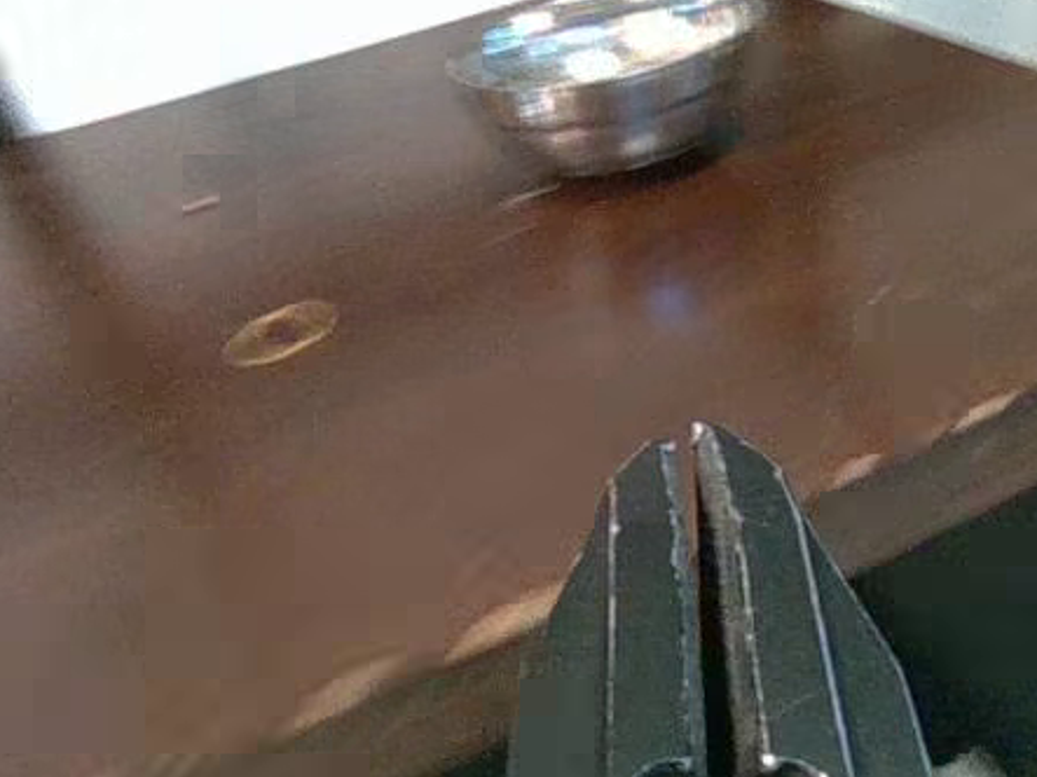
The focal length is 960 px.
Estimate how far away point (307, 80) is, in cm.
78.5
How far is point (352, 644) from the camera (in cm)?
28.5
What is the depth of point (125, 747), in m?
0.268
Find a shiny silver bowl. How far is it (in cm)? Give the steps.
Position in the image: (607, 83)
Edges: (480, 100), (739, 61)
Span in the image = √((739 - 480)² + (100 - 61)²) = 262 px
Physical span ≈ 13.0 cm
Depth = focal length × physical span / span in the image = 960 × 13.0 / 262 = 47.6 cm
